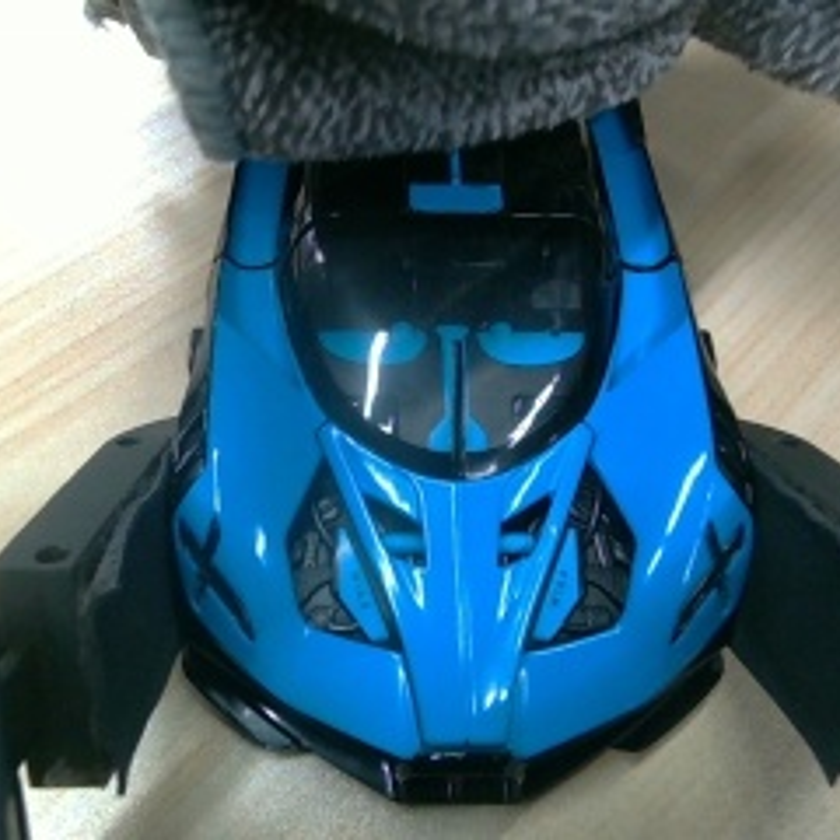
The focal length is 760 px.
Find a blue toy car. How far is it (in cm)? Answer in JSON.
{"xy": [460, 477], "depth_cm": 8.0}
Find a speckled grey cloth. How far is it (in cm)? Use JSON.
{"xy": [309, 78], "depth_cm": 7.6}
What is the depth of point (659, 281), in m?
0.092
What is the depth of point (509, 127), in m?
0.089
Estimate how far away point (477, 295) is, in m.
0.087
